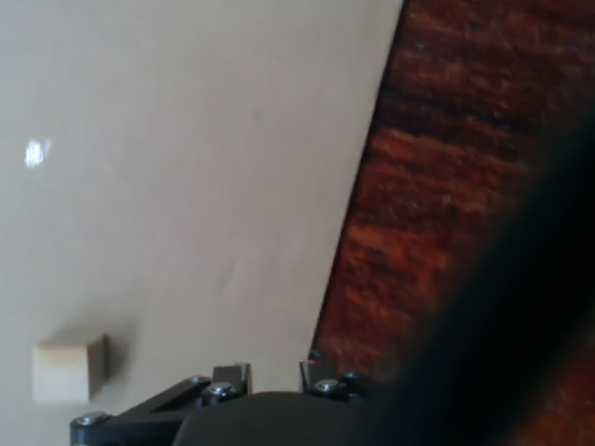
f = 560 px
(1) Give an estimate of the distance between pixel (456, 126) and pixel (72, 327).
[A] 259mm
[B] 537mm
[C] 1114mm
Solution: A
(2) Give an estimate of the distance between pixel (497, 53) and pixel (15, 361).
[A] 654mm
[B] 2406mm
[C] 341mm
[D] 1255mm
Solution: C
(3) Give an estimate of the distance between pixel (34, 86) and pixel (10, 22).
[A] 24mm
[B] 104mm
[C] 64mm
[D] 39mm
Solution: D
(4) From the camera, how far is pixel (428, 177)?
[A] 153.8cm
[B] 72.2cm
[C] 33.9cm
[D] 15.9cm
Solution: C
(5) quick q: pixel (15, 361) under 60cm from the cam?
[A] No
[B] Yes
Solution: B
